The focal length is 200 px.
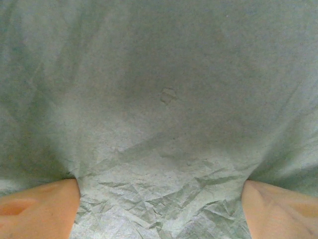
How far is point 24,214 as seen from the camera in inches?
2.42

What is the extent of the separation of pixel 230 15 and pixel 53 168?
0.095 meters

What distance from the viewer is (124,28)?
67 millimetres

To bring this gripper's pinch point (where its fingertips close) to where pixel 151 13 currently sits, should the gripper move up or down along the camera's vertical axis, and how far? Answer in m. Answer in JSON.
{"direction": "up", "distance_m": 0.069}

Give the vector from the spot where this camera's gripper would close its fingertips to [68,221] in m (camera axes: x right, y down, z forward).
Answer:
(-0.040, 0.011, -0.010)

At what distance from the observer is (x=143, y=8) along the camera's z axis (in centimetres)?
6.4

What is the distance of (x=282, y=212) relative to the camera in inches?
2.58

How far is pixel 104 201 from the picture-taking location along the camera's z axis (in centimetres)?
9.5

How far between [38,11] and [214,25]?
0.060 metres

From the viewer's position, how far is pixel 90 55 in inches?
2.74

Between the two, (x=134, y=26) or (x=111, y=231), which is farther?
(x=111, y=231)

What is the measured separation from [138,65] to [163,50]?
0.034 ft

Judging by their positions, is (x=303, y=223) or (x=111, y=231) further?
(x=111, y=231)

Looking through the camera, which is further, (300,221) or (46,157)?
(46,157)

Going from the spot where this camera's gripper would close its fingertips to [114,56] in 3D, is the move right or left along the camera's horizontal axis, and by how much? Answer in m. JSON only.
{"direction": "left", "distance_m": 0.017}

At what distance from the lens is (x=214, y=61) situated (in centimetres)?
7.1

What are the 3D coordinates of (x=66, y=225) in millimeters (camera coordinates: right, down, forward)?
(-39, 45, 83)

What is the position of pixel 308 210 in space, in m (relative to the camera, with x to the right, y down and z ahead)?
(0.053, 0.032, 0.069)

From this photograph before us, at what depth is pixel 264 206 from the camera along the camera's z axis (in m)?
0.075

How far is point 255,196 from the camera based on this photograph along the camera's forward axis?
82mm

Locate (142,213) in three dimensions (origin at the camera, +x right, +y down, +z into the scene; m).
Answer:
(-0.007, 0.045, 0.092)

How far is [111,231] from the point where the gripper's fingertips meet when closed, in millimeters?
32

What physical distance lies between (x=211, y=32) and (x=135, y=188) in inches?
2.88

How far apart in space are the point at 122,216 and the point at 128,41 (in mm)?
78

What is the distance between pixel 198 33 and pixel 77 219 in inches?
3.81
